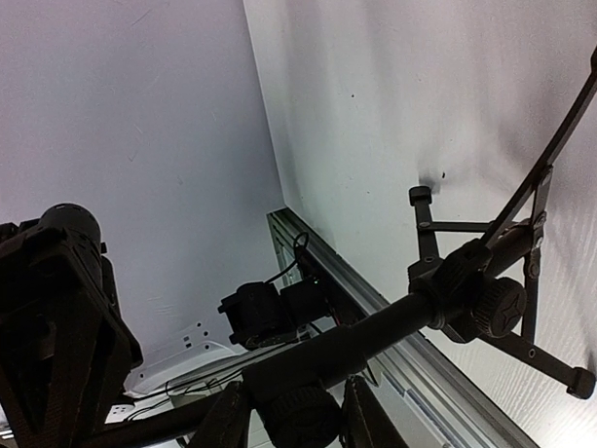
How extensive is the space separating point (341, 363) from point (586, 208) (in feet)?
0.44

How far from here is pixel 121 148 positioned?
46.7 cm

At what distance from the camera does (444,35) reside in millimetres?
161

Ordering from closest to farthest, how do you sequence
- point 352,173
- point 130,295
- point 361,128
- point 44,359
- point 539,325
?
point 44,359
point 539,325
point 361,128
point 352,173
point 130,295

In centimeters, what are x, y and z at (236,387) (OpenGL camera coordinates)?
(-1.8, -4.6, -8.6)

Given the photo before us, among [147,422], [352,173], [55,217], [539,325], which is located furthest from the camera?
[352,173]

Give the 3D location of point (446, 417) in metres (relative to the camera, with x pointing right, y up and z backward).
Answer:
(0.152, -0.198, -0.282)

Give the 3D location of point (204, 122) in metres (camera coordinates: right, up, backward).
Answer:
(-0.151, 0.162, -0.504)

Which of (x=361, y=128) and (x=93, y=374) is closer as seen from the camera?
(x=93, y=374)

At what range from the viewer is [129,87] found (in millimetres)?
435

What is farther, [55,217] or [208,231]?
[208,231]

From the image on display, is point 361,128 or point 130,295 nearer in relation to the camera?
point 361,128

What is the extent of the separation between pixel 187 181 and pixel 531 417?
548mm

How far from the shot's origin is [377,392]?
0.44m

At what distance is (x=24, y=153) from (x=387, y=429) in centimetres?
58.5

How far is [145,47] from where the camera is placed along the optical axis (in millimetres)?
420

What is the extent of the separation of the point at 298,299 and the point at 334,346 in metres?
0.36

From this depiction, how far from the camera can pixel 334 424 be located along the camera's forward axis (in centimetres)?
8.4

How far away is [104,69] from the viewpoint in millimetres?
408

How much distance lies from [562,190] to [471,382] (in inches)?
7.87

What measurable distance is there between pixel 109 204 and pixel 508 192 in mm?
541

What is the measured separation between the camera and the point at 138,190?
1.658 ft

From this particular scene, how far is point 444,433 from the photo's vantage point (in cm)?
28.9
